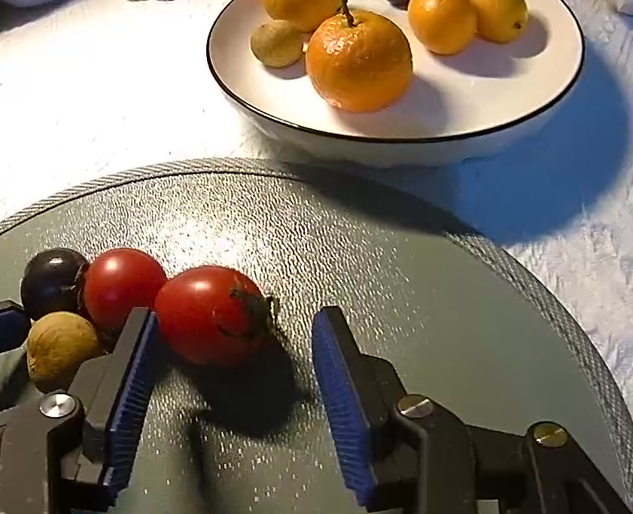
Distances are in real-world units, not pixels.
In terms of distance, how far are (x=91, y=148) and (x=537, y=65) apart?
22.2 cm

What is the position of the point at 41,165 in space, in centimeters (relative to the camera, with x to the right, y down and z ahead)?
(-14.0, -4.5, 20.5)

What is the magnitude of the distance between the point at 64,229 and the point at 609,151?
0.235 metres

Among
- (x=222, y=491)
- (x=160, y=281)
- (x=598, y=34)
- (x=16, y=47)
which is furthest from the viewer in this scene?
(x=16, y=47)

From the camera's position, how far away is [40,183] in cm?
19.8

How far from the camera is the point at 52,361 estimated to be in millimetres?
120

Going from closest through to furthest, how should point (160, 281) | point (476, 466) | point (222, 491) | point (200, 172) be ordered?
point (476, 466)
point (222, 491)
point (160, 281)
point (200, 172)

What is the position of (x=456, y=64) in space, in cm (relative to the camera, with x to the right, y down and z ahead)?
(6.8, -8.7, 19.7)

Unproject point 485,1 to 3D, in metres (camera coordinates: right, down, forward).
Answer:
(0.085, -0.116, 0.186)

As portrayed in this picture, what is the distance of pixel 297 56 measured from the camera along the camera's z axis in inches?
8.19

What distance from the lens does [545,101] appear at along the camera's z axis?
0.150m

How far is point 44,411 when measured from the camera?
71mm

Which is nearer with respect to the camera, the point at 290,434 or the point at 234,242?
the point at 290,434

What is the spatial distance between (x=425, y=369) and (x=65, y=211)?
160 mm

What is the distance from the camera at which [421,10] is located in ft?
0.607

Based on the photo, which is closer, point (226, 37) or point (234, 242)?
point (234, 242)

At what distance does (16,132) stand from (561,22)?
0.998ft

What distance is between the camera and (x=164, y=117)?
21.4 centimetres

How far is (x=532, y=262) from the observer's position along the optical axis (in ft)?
0.480

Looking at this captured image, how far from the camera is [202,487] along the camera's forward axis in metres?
0.118

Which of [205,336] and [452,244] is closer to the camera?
[205,336]

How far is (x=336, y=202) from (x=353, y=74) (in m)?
0.049
